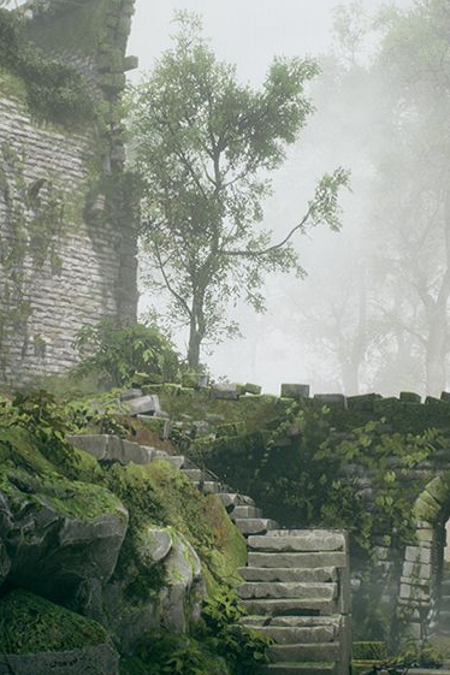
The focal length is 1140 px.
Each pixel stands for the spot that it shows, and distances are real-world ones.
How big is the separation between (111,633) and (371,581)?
575 centimetres

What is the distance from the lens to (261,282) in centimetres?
2131

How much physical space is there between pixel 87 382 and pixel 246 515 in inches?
273

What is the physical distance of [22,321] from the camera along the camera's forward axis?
60.8ft

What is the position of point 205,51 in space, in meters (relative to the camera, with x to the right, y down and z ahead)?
(-0.35, -5.12, 20.36)

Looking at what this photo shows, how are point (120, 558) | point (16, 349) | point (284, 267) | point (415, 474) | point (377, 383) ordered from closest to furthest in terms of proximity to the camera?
point (120, 558), point (415, 474), point (16, 349), point (284, 267), point (377, 383)

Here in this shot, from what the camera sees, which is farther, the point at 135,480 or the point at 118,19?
the point at 118,19

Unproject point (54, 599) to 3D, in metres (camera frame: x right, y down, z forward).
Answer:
(-1.24, 1.91, 8.37)

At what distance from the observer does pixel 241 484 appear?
47.1 feet

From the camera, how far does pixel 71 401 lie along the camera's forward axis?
598 inches

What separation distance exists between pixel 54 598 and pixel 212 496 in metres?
3.73

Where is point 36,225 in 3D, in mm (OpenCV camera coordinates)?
(-3141, -1866, 18996)

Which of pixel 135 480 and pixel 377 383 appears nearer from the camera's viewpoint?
pixel 135 480

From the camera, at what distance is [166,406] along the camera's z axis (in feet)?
48.6

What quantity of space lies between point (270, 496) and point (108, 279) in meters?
7.06

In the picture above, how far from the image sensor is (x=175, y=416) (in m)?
14.7

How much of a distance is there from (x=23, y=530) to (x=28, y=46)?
13.5 metres

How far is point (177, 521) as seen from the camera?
10.6 meters

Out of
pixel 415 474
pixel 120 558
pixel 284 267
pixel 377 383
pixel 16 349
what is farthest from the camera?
pixel 377 383

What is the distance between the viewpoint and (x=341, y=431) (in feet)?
47.2

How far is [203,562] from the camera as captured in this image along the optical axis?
10.9 metres

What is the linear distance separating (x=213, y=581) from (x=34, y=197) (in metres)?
10.0
